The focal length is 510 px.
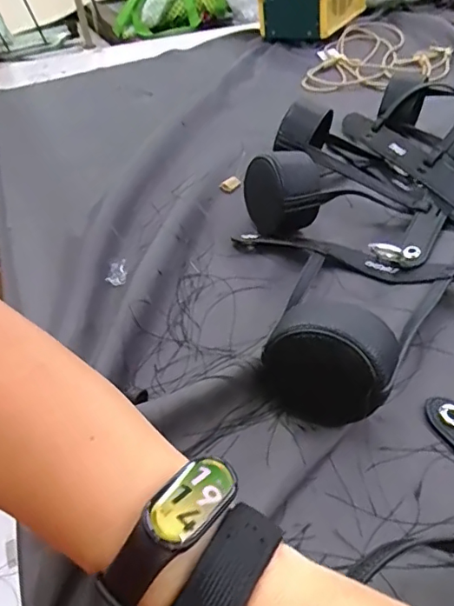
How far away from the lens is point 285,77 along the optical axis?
80.1cm

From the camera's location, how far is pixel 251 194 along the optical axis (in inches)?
19.37

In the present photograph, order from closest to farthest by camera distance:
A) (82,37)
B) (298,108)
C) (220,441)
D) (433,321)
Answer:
1. (220,441)
2. (433,321)
3. (298,108)
4. (82,37)

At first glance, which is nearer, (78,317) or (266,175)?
(78,317)

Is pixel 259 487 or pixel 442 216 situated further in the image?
pixel 442 216

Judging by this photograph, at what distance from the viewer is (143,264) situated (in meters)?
0.437

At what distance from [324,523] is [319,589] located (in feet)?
0.346

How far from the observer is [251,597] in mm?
176

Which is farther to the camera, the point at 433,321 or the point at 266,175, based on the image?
the point at 266,175

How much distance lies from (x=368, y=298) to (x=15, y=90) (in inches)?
27.08

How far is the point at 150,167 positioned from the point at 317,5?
47.9cm

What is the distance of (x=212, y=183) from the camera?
558 millimetres

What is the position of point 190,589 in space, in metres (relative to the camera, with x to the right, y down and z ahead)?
(-0.013, 0.099, 0.175)

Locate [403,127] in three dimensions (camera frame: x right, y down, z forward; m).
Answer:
(0.199, -0.198, 0.598)

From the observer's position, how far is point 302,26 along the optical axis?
88.3cm

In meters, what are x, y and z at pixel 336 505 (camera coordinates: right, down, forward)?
(0.063, 0.116, 0.293)

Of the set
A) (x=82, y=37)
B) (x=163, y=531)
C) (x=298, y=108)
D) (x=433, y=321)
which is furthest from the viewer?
(x=82, y=37)

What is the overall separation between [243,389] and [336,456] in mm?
72

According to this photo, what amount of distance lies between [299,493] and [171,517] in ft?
0.454

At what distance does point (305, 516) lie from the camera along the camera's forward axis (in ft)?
0.943

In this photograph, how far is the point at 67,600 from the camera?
24.8 cm

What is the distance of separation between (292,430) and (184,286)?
164mm

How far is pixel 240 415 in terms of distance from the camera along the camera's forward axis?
1.115ft
